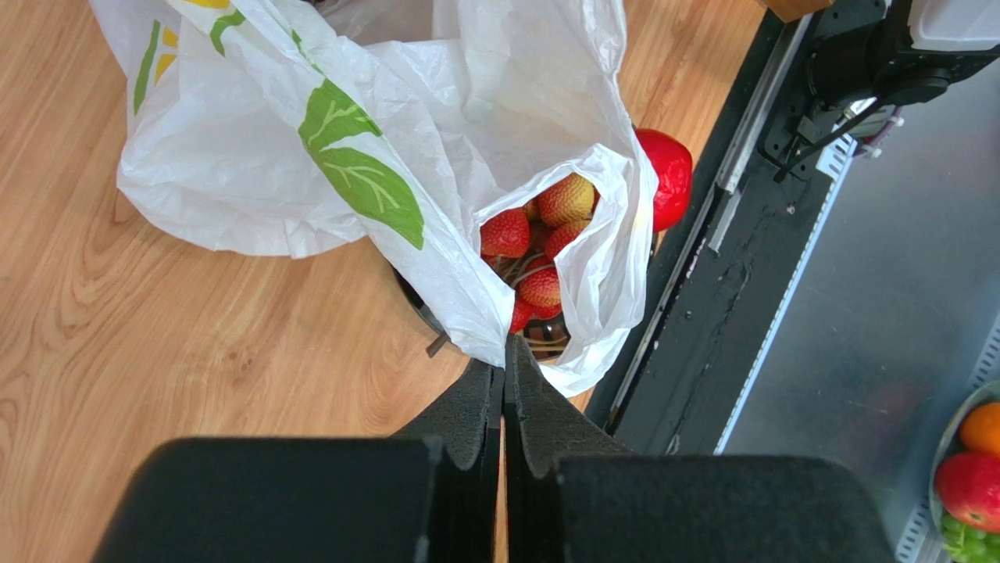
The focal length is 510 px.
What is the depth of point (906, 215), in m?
0.557
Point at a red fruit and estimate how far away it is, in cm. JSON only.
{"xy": [966, 479], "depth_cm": 56.1}
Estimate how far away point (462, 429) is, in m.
0.083
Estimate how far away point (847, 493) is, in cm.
3.3
